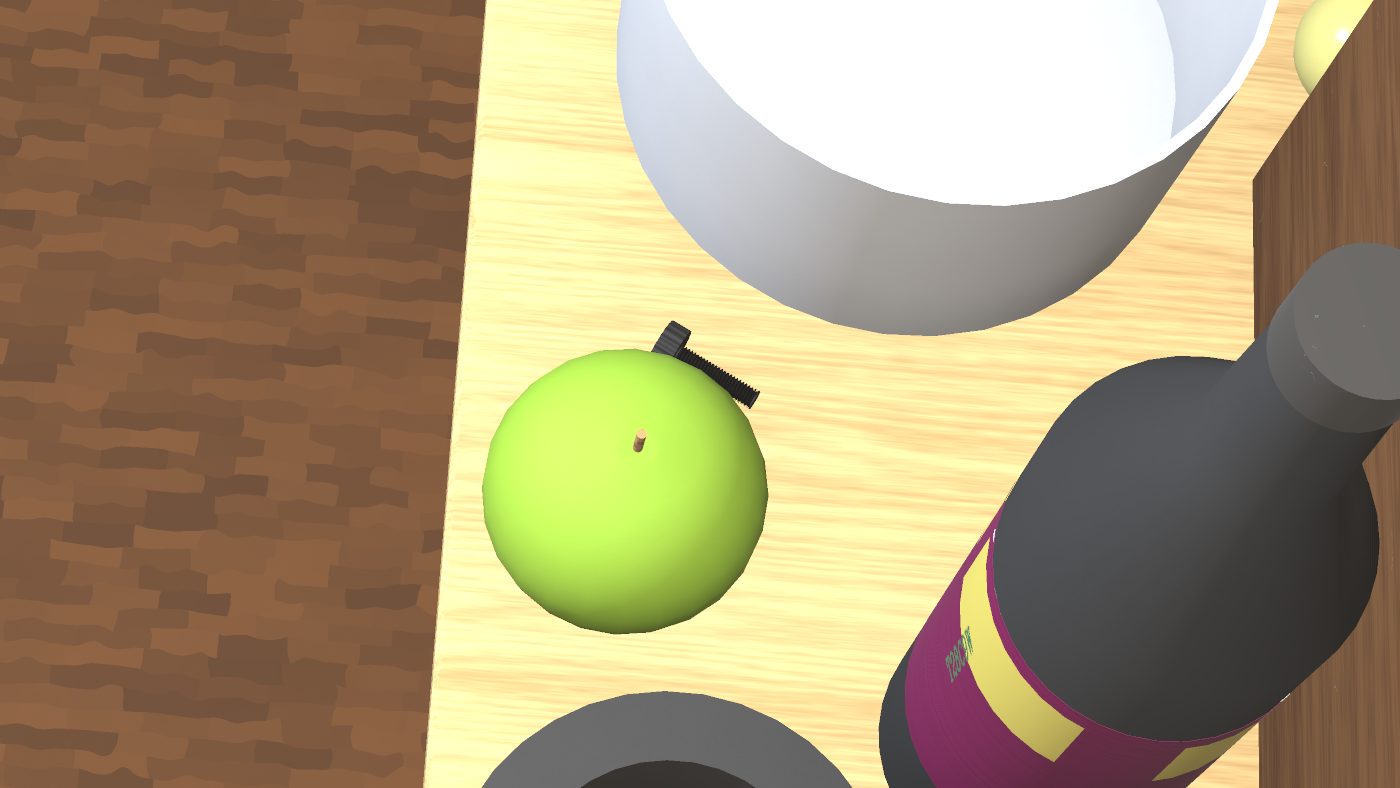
closest to cam between the bolt at pixel [675, 348] and the bottle at pixel [1165, 559]? Answer in JSON.
Answer: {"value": "bottle"}
Which object, point [155, 450] or point [1151, 314], has more distance to the camera? Answer in JSON.
Answer: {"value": "point [155, 450]"}
Tell me the distance from the camera to point [476, 35]. (in cm) Answer in JSON.
Answer: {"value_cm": 163.2}
What distance is point [763, 389] from the camera at (cm)? Answer in JSON.
Answer: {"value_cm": 86.1}
Point [798, 710] — depth (cm)? Answer in JSON.
Answer: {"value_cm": 83.0}
